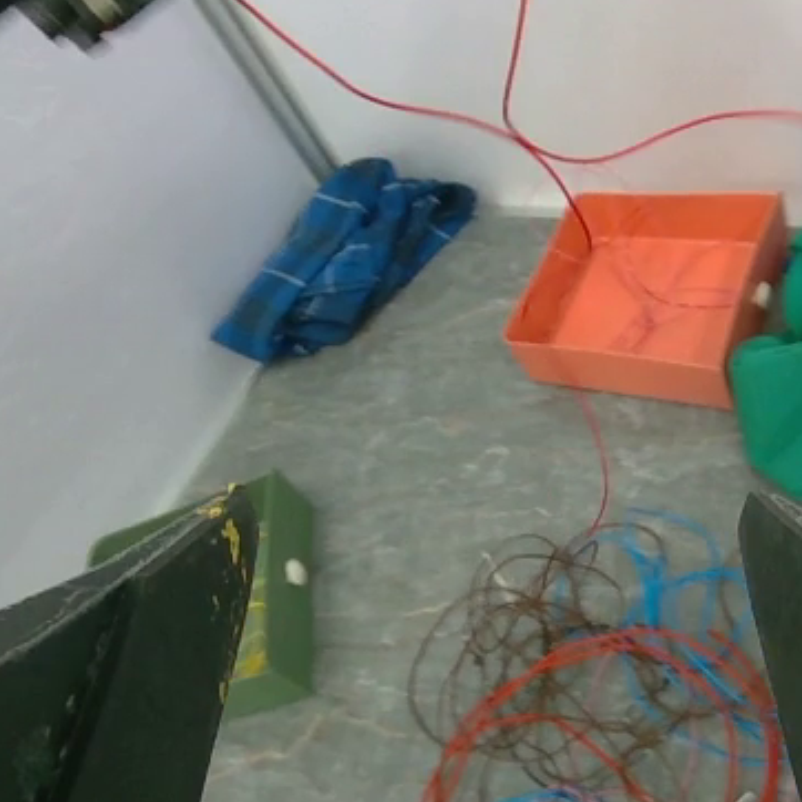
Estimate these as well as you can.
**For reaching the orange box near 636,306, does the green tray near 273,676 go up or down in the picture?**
Up

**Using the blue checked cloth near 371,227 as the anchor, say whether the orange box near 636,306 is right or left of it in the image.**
Right

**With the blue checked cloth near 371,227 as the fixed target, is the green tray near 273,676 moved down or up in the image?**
Up

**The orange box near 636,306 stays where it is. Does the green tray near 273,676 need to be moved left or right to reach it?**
Right

